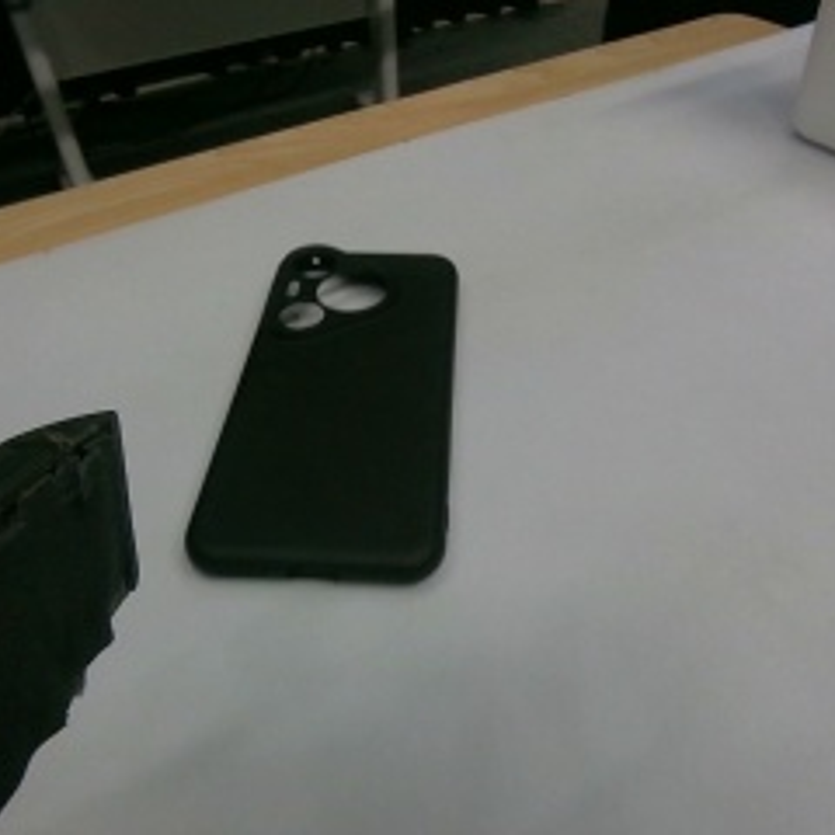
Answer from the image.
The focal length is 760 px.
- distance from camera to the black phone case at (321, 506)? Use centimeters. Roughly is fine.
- Maybe 23 centimeters.
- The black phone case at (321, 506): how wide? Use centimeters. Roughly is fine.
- Just about 8 centimeters.
